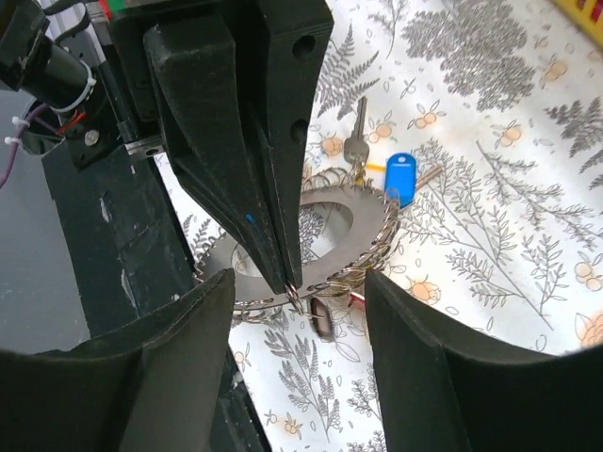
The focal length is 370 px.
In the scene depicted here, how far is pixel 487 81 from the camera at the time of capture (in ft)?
0.934

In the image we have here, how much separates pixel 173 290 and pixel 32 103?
34.5 cm

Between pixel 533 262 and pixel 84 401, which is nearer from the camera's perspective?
pixel 84 401

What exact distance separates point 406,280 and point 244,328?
0.132 m

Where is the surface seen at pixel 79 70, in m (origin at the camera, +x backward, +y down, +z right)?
(-0.404, -0.177, -0.245)

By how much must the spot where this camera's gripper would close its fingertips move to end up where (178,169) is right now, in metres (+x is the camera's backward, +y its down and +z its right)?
(-0.024, -0.048, -0.056)

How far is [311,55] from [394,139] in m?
0.197

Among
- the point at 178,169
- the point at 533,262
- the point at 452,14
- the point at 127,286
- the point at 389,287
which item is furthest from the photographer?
the point at 127,286

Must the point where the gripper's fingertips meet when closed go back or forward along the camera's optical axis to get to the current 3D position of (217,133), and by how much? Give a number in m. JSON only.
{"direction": "back", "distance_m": 0.029}

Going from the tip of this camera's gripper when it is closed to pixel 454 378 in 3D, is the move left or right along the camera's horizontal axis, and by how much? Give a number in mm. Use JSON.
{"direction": "right", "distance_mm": 26}

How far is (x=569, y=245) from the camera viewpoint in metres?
0.240

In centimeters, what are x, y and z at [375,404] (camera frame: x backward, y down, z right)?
(-25.2, 12.0, 5.0)

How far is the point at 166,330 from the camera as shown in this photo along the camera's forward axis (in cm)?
8.3

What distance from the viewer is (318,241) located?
29.5 cm

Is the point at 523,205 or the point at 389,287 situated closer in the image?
the point at 389,287

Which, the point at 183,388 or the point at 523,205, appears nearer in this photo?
the point at 183,388

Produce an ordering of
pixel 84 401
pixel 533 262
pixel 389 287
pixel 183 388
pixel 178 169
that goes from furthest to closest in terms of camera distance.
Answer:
pixel 533 262, pixel 178 169, pixel 389 287, pixel 183 388, pixel 84 401

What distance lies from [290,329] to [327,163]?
13.8 cm

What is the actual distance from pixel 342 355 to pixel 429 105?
0.205m

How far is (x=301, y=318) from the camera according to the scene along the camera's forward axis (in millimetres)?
284

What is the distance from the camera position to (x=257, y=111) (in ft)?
0.423

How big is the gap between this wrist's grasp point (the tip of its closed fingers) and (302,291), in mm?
42

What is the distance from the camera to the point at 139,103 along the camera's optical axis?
0.409 ft

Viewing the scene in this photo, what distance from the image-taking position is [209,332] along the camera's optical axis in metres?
0.108

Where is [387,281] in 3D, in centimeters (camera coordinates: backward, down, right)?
(-12.7, 1.7, 2.9)

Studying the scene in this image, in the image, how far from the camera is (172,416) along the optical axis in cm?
7.9

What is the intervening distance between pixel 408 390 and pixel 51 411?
0.071m
